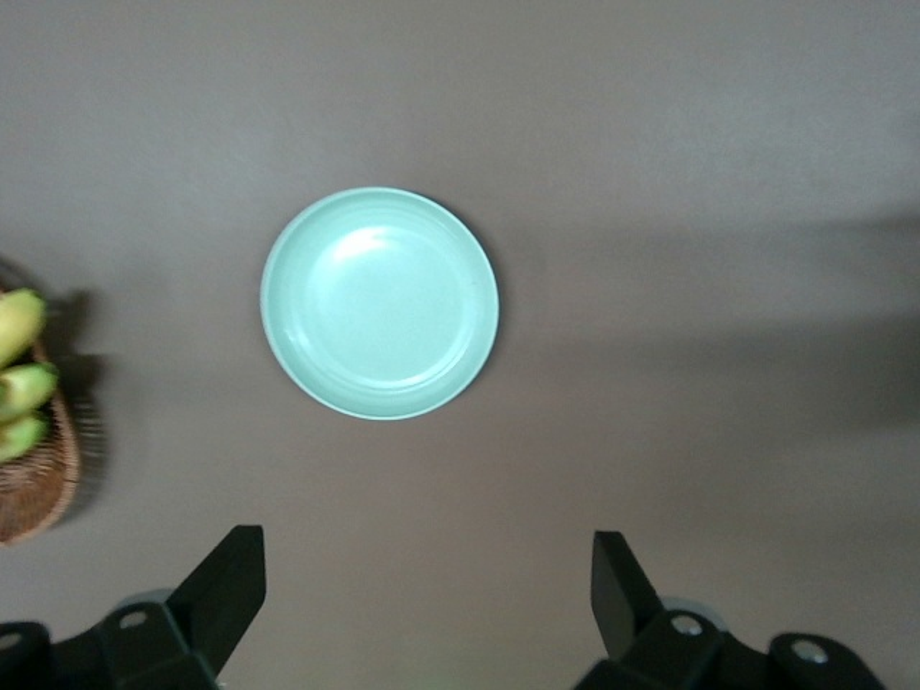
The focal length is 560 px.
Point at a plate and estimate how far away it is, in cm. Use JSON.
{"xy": [381, 293], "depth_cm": 48.9}
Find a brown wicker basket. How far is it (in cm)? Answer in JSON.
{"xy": [36, 480], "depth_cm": 52.6}
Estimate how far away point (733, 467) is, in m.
0.540
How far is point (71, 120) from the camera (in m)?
0.454
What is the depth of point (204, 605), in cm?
11.6
